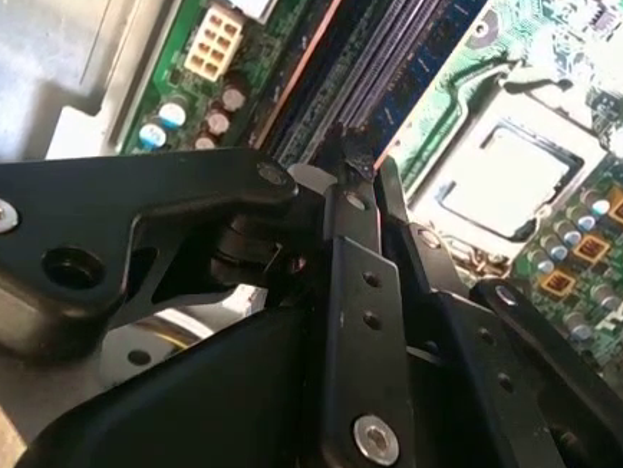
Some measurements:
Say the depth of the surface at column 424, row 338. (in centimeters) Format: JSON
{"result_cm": 10.0}
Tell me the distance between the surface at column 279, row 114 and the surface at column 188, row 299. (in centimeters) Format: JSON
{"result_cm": 7.7}
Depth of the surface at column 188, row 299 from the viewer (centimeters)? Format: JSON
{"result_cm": 10.7}
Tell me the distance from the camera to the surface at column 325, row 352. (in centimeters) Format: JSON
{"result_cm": 7.5}
